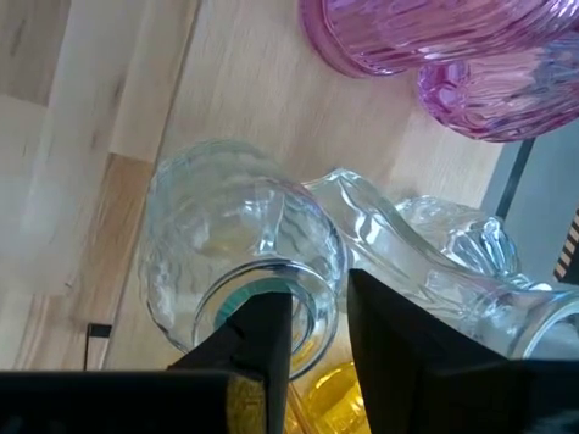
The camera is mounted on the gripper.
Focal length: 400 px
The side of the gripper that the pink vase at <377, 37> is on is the right.
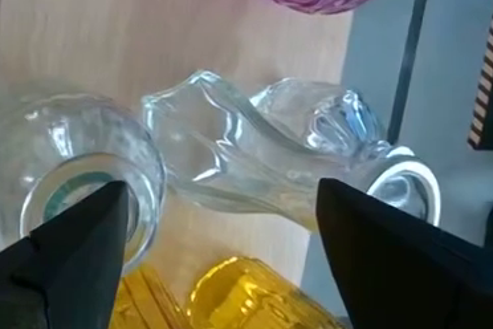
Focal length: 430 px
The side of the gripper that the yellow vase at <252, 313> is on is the right.
